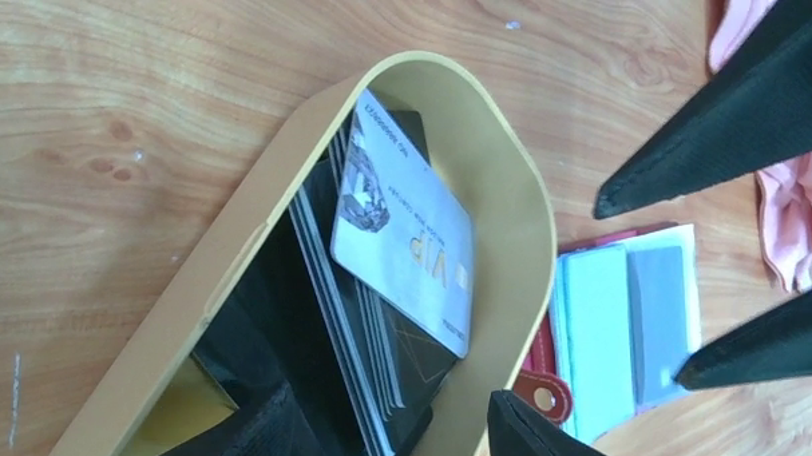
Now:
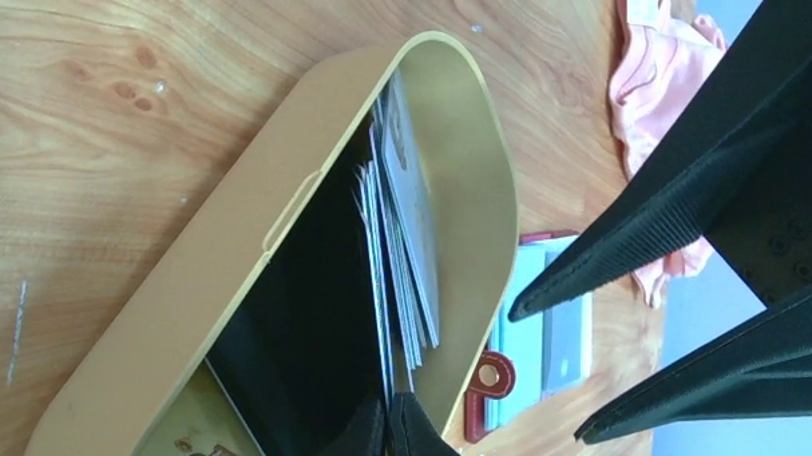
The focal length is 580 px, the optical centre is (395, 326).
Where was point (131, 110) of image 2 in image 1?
[110, 182]
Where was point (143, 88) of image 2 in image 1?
[121, 160]
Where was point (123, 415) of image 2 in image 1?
out of view
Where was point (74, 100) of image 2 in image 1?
[51, 184]
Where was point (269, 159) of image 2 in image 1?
[236, 213]
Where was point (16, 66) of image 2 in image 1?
out of view
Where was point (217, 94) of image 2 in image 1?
[201, 151]
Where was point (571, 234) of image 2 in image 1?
[666, 226]
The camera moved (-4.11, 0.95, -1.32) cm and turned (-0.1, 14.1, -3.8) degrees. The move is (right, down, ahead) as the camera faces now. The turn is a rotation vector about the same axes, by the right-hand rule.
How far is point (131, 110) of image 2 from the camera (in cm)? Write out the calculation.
Same point in image 1: (110, 182)
Lens distortion: small
With the camera's turn undone = (110, 182) rotated by (0.1, -14.1, 3.8) degrees = (-83, 129)
Parallax in x = -83 − 131 = -214 px
Pixels from centre = -83 − 395 = -478 px
Depth = (focal length × move right − pixels from centre × move ahead) ÷ parallax = (580 × (-4.11) − (-478) × (-1.32)) ÷ (-214) = (-2383.8 − 630.96) ÷ (-214) = -3014.76 ÷ (-214) = 14.1 cm
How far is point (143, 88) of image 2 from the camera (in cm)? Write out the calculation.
Same point in image 1: (121, 160)
Lens distortion: small
With the camera's turn undone = (121, 160) rotated by (0.1, -14.1, 3.8) degrees = (-67, 105)
Parallax in x = -67 − 143 = -210 px
Pixels from centre = -67 − 395 = -462 px
Depth = (focal length × move right − pixels from centre × move ahead) ÷ parallax = (580 × (-4.11) − (-462) × (-1.32)) ÷ (-210) = (-2383.8 − 609.84) ÷ (-210) = -2993.64 ÷ (-210) = 14.3 cm
